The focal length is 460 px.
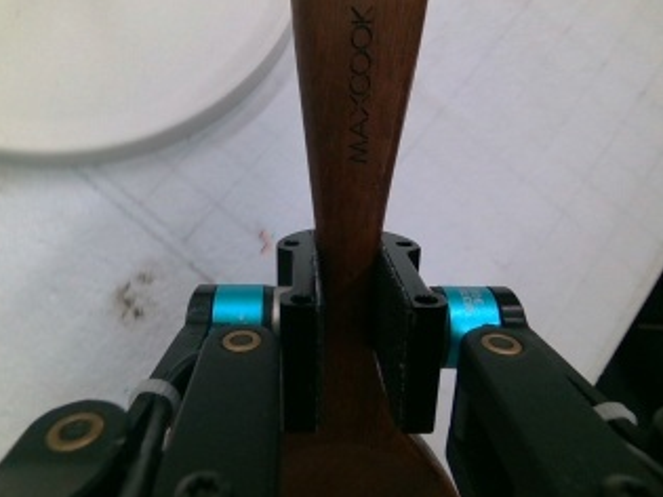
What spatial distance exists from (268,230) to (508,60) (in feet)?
0.468

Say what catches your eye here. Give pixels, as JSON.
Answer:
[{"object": "handle", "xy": [358, 123]}]

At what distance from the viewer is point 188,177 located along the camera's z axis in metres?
0.182

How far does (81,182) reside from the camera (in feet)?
0.570

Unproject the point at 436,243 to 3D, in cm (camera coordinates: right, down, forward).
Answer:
(4.4, -0.2, 19.7)

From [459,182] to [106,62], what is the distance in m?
0.155

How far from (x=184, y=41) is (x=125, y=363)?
0.427ft

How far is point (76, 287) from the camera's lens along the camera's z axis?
6.54 inches

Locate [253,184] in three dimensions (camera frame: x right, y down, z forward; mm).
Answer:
(-32, -26, 187)

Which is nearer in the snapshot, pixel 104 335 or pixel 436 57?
pixel 104 335

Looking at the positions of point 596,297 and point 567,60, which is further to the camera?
point 567,60

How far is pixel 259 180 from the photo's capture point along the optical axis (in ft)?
0.616

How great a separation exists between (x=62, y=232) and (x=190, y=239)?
49 mm

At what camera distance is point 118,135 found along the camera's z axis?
17.0 centimetres

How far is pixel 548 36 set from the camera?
230 mm

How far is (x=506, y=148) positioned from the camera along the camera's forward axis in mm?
213

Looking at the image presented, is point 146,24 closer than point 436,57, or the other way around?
point 146,24

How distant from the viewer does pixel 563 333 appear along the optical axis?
199 mm
